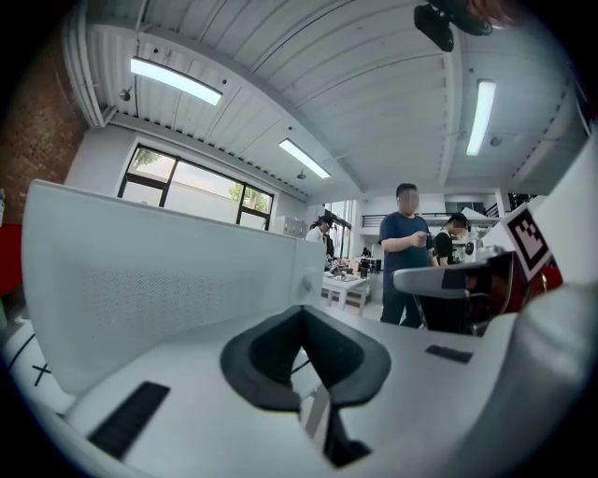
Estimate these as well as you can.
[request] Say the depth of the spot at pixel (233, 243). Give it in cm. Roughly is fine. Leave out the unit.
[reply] 17
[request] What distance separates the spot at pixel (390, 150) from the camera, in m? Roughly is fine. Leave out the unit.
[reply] 2.03
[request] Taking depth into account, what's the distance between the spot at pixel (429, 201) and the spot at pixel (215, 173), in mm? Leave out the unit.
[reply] 6603
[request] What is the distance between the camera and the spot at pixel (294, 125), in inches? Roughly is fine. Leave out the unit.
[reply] 66
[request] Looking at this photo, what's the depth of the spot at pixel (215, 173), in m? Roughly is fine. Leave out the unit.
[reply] 2.82
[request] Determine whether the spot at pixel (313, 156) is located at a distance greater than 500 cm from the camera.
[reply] No.
